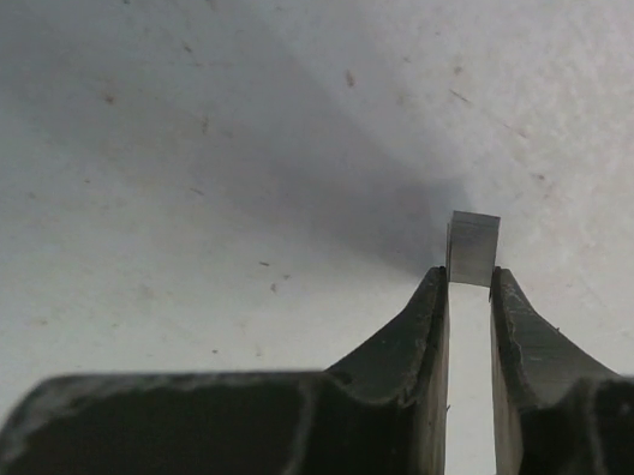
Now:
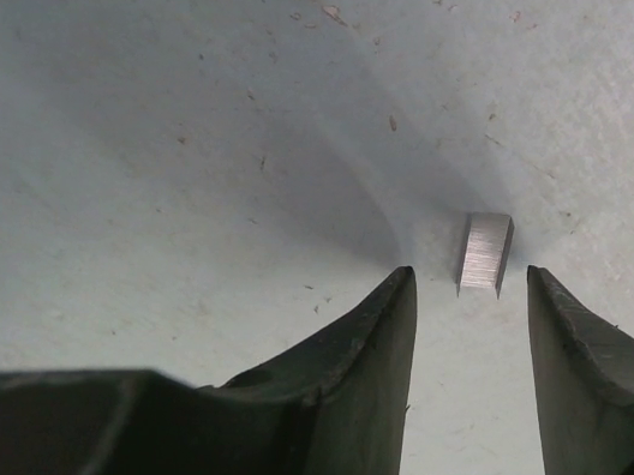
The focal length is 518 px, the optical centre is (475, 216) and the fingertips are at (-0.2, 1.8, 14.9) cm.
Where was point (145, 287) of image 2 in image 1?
[77, 269]
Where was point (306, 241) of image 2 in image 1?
[259, 213]
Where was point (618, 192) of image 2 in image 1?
[594, 152]
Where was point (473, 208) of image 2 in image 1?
[441, 172]
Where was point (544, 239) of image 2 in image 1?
[516, 204]
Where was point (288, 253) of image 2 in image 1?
[239, 227]
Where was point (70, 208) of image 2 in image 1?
out of view
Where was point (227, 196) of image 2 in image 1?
[166, 163]
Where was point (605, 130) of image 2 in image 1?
[579, 84]
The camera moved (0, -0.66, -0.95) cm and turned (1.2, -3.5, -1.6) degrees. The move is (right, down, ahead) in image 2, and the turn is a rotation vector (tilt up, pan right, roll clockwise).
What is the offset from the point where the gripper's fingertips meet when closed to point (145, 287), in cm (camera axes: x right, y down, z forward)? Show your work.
In image 1: (77, 269)
Lens distortion: small
Without the rotation = (77, 269) rotated by (-1.2, 3.5, 1.6) degrees = (123, 267)
Parallax in x = 123 - 145 = -22 px
Pixels from centre = 123 - 475 = -352 px
Depth = (focal length * move right - pixels from centre * move ahead) / parallax = (518 * 0 - (-352) * (-0.95)) / (-22) = (0 - 334.4) / (-22) = -334.4 / (-22) = 15.2 cm
Right of the camera = (x - centre x) * depth / focal length = (145 - 475) * 15.2 / 518 = -9.7 cm
Down from the camera = (y - centre y) * depth / focal length = (287 - 216) * 15.2 / 518 = 2.1 cm
Offset = (right, down, depth) - fingertips = (-9.7, 2.1, 15.2) - (-0.2, 1.8, 14.9) = (-9.5, 0.3, 0.3) cm
Would the fingertips close on that exact spot? no
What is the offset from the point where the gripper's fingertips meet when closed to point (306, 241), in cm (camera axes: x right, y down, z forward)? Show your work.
In image 1: (259, 213)
Lens distortion: small
Without the rotation = (259, 213) rotated by (-1.2, 3.5, 1.6) degrees = (295, 218)
Parallax in y = 218 - 241 = -23 px
Pixels from centre = 218 - 216 = 2 px
Depth = (focal length * move down - pixels from centre * move ahead) / parallax = (518 * (-0.66) - 2 * (-0.95)) / (-23) = (-341.88 - (-1.9)) / (-23) = -339.98 / (-23) = 14.8 cm
Right of the camera = (x - centre x) * depth / focal length = (306 - 475) * 14.8 / 518 = -4.8 cm
Down from the camera = (y - centre y) * depth / focal length = (241 - 216) * 14.8 / 518 = 0.7 cm
Offset = (right, down, depth) - fingertips = (-4.8, 0.7, 14.8) - (-0.2, 1.8, 14.9) = (-4.6, -1.1, -0.1) cm
Would the fingertips close on that exact spot? maybe
